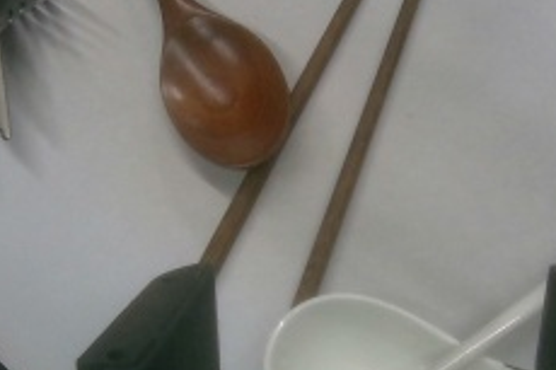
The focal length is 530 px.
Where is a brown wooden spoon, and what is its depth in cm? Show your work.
Position in the image: (223, 78)
Edges: (161, 73), (274, 59)
Apparent size = √((274 - 161)² + (73 - 59)²) = 114 px
Real size ≈ 3.9 cm
Distance = focal length × real size / apparent size = 530 × 3.9 / 114 = 18.1 cm
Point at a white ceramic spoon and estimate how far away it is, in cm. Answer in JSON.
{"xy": [351, 347], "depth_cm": 15.5}
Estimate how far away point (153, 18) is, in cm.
20.1
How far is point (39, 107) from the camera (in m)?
0.197
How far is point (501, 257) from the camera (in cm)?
16.8
